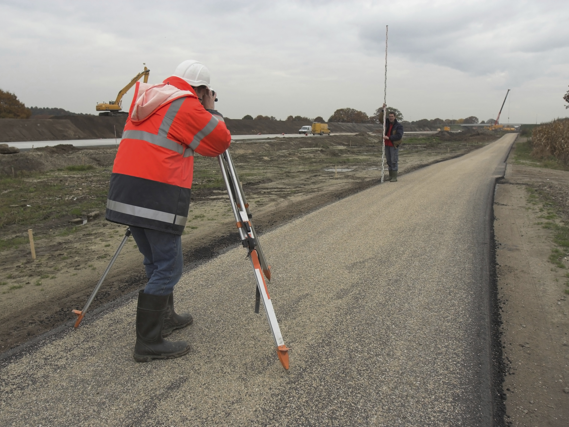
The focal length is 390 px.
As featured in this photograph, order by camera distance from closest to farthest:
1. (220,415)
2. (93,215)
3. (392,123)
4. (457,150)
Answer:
(220,415) → (93,215) → (392,123) → (457,150)

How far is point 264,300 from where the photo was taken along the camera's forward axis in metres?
2.69

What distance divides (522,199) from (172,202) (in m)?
9.33

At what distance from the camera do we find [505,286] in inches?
172

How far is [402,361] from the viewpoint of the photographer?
288cm

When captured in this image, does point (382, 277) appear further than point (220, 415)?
Yes

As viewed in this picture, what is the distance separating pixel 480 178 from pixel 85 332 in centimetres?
1260

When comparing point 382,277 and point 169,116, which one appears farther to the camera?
point 382,277

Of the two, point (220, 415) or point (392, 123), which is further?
point (392, 123)

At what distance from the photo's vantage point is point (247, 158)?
923 inches

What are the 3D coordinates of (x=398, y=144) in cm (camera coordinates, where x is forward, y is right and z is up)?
(1217, 354, 215)

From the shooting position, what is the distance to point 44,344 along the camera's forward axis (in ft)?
10.1

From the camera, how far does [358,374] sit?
2717mm

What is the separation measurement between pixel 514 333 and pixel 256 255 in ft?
7.83

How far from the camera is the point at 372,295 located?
397 cm

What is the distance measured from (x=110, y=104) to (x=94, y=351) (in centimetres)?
4324

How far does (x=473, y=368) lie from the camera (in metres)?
2.84

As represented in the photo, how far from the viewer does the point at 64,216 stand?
26.5 ft

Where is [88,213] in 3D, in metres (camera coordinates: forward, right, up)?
(8.19, -4.19, 0.00)

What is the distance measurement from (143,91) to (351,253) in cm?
348

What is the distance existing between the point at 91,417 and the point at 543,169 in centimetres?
1980

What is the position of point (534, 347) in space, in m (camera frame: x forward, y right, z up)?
(3.19, 2.02, -1.08)

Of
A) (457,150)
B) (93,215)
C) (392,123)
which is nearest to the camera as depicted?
(93,215)
